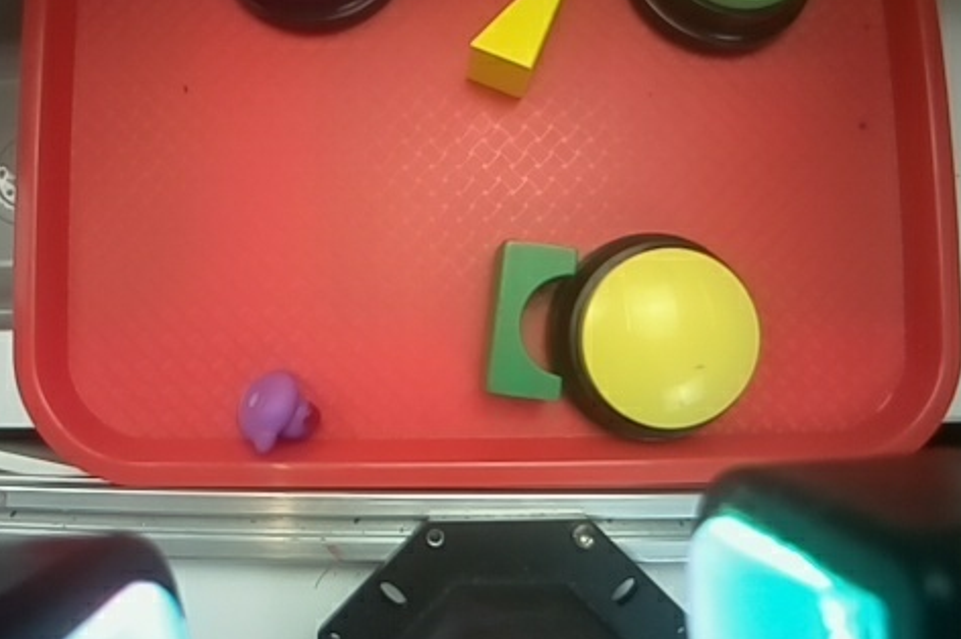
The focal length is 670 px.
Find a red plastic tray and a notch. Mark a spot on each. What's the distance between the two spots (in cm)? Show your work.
Red plastic tray: at (135, 245), depth ≈ 29.5 cm
Notch: at (530, 324), depth ≈ 28.4 cm
Gap across the image ≈ 17.7 cm
Depth gap = 29.5 - 28.4 = 1.1 cm
Distance = sqrt(gap across the image^2 + depth gap^2) = sqrt(17.7^2 + 1.1^2) = 17.7 cm
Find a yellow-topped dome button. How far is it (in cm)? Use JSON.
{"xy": [662, 336], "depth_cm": 26.2}
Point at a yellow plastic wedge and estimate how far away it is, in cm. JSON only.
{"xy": [524, 25], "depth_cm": 27.1}
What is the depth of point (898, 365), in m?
0.290
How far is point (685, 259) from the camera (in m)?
0.264
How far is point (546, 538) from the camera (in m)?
0.272
